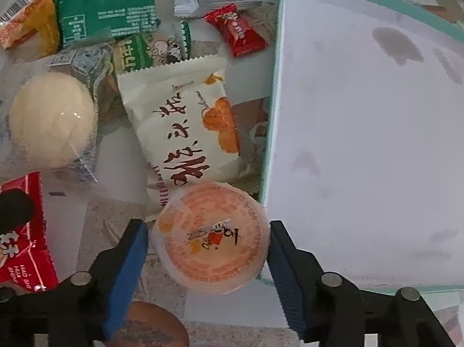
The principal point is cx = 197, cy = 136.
### Using the camera axes x right, y down, z forward, what are the x, y, z coordinates of the green packet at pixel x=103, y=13 in mm?
[-68, -96, 167]

### With the camera at the origin and axes x right, y down, z forward, what are the coordinates of the orange jelly cup in mm?
[4, 33, 111]

